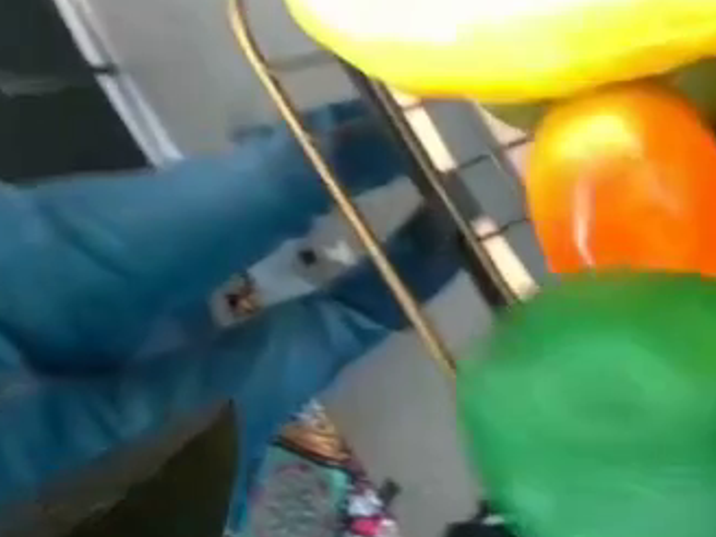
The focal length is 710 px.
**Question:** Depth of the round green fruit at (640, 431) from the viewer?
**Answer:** roughly 11.3 cm

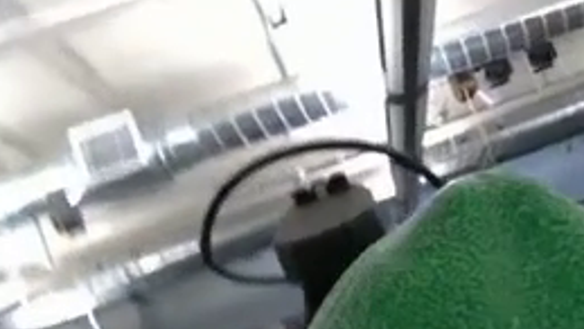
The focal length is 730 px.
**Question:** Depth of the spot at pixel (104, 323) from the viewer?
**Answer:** roughly 503.9 cm

